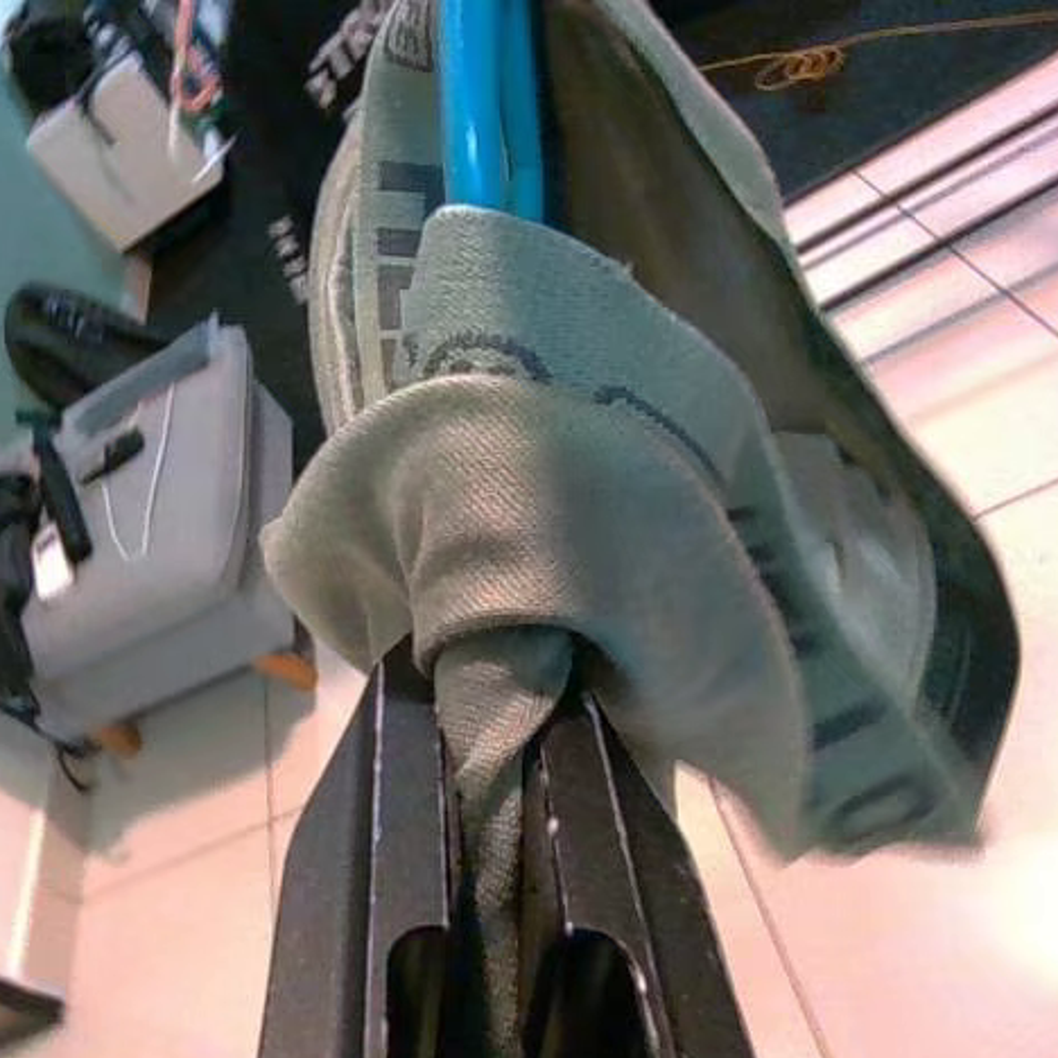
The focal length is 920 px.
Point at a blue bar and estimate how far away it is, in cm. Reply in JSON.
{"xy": [487, 102], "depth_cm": 10.9}
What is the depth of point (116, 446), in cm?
113.7
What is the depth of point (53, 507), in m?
1.099
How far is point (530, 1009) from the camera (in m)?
0.070
